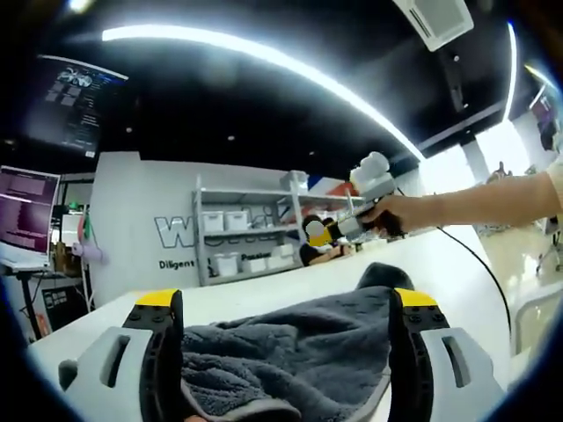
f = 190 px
<question>Tell me how far it is between the surface at (313, 112) and the surface at (317, 127).</question>
<answer>0.37 m</answer>
<question>What's the range from the camera to the surface at (264, 185)?</question>
<answer>3.57 m</answer>
<question>how about the surface at (183, 280), is it farther than 0.9 m from the camera</question>
<answer>yes</answer>
<question>the surface at (171, 286) further from lens than the surface at (313, 112)</question>
<answer>no</answer>
<question>Tell me which of the surface at (274, 182) and the surface at (341, 112) sits nearer to the lens.</question>
<answer>the surface at (341, 112)</answer>
<question>How far from the camera would you say the surface at (317, 127) is?</question>
<answer>2.95 m</answer>
